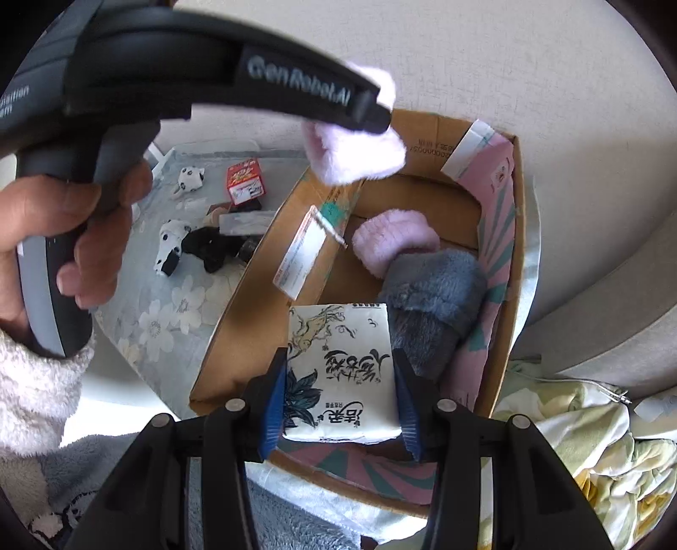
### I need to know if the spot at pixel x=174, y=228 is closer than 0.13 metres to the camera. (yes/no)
no

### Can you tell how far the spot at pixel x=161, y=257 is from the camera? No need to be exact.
around 0.29 metres

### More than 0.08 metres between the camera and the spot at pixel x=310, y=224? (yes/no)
yes

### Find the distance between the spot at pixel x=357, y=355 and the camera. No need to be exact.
around 0.11 metres

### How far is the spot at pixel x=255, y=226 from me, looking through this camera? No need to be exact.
around 0.27 metres

